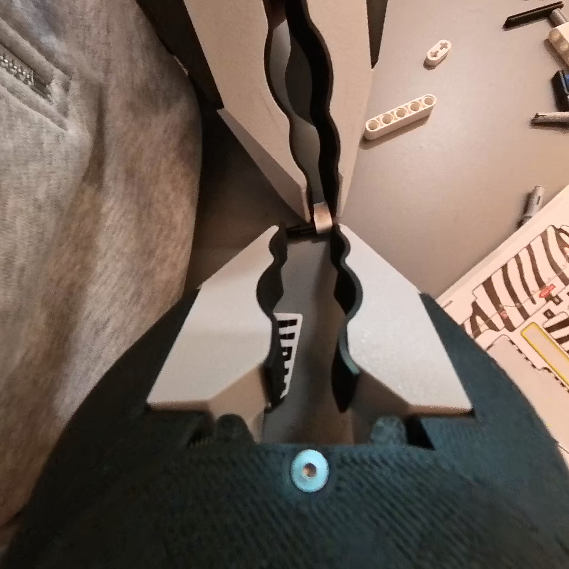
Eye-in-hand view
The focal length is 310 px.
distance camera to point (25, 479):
13 cm
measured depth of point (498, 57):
15 cm
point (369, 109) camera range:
16 cm
